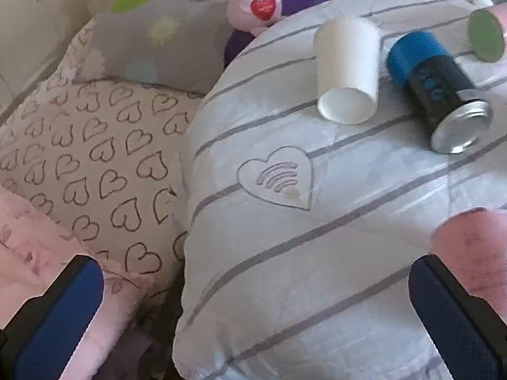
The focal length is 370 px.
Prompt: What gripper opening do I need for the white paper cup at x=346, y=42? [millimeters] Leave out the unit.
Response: 57

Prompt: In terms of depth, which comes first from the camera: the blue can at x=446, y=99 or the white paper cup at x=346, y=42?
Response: blue can

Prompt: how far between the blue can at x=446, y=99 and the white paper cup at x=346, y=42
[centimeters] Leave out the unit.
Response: 10.5

